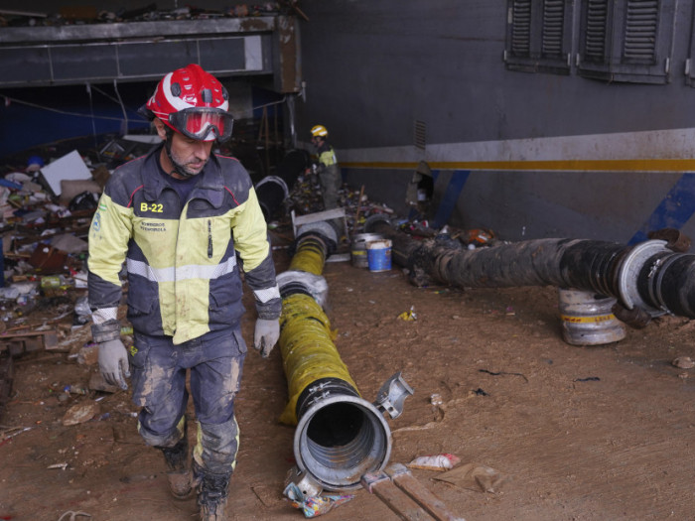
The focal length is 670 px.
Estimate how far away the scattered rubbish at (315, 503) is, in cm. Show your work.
Endpoints: (286, 488), (352, 499)
Physical span ≈ 31.1 cm
Span in pixels = √((352 − 286)² + (499 − 488)²) = 67 px
Distance from the camera = focal length × physical span ÷ span in pixels = 670 × 31.1 ÷ 67 = 311.0 cm
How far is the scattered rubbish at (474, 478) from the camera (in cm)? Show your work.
Endpoints: (439, 474), (500, 487)
Physical span ≈ 30.4 cm
Span in pixels = √((500 − 439)² + (487 − 474)²) = 62 px
Distance from the camera = focal length × physical span ÷ span in pixels = 670 × 30.4 ÷ 62 = 328.5 cm
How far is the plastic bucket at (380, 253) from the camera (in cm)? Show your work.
Endpoints: (379, 239), (379, 272)
Physical span ≈ 37.8 cm
Span in pixels = 272 − 239 = 33 px
Distance from the camera = focal length × physical span ÷ span in pixels = 670 × 37.8 ÷ 33 = 767.5 cm
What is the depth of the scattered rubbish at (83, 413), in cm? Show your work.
Endpoints: (61, 421), (100, 405)
Physical span ≈ 27.6 cm
Span in pixels = √((100 − 61)² + (421 − 405)²) = 42 px
Distance from the camera = focal length × physical span ÷ span in pixels = 670 × 27.6 ÷ 42 = 440.3 cm
